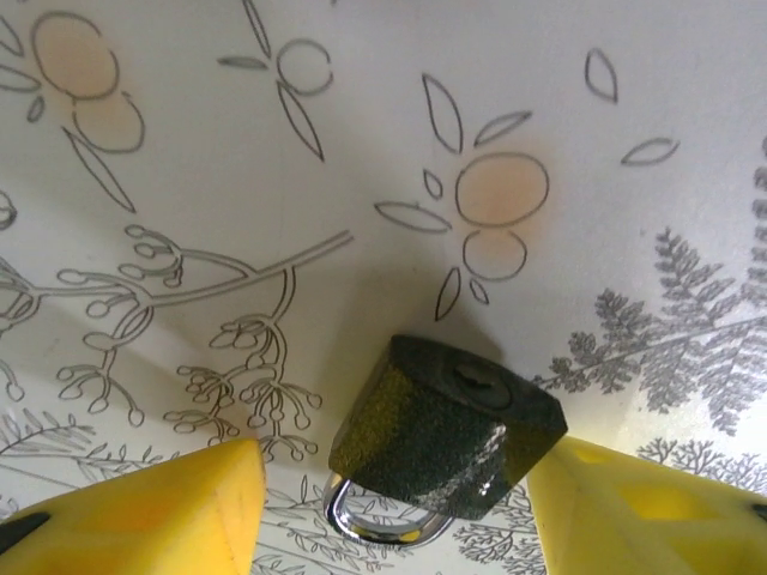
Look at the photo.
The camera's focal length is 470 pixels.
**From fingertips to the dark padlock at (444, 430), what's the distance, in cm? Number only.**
2.6

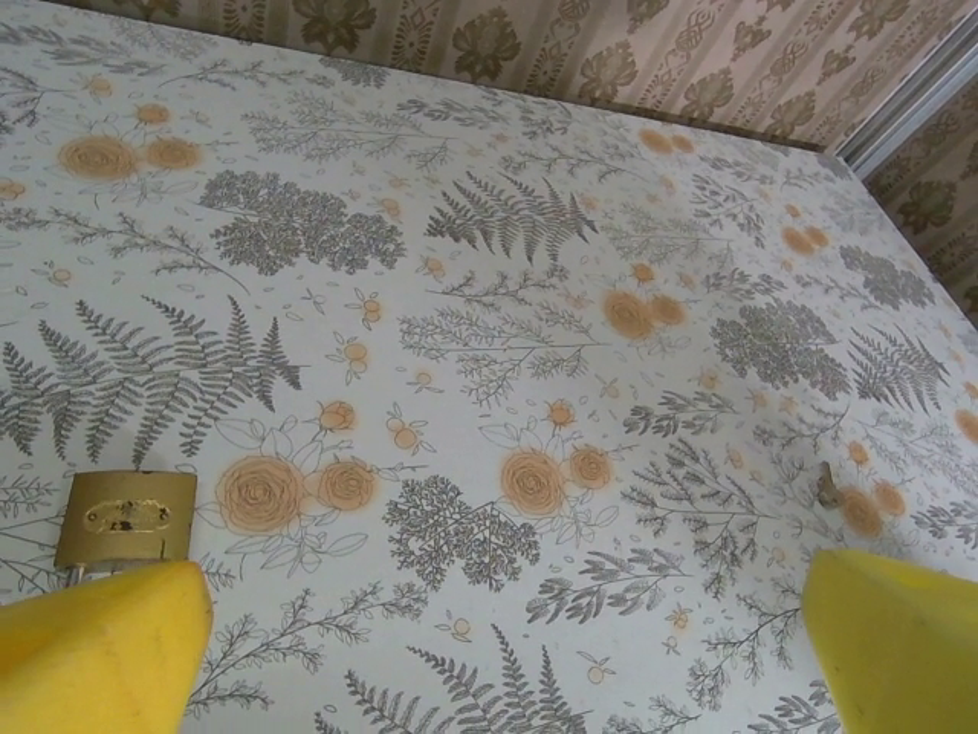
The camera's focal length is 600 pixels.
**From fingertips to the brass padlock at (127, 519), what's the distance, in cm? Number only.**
21.9

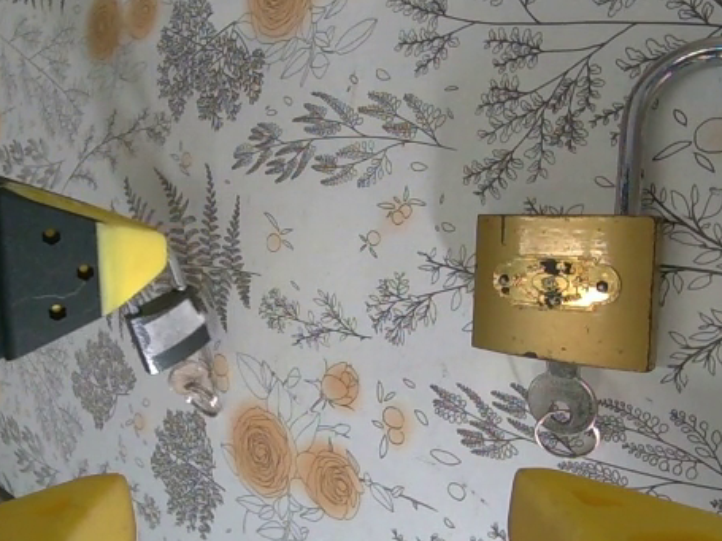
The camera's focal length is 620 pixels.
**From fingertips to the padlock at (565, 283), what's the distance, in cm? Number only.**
9.7

